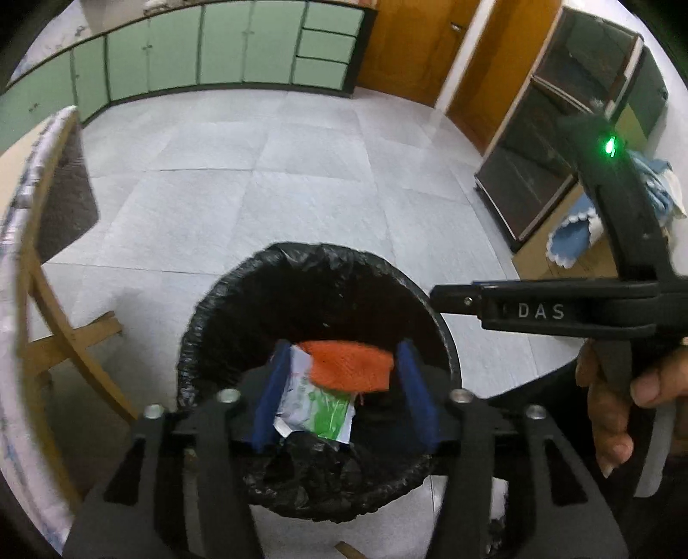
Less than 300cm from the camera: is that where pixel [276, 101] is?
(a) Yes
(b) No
(a) Yes
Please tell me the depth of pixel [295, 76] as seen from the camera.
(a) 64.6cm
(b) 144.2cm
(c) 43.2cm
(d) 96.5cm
(b) 144.2cm
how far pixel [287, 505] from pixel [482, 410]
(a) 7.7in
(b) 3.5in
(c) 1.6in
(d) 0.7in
(a) 7.7in
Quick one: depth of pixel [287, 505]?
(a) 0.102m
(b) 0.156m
(b) 0.156m
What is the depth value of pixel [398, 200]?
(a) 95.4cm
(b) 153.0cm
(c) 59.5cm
(a) 95.4cm
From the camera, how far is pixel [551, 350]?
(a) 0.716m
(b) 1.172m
(a) 0.716m
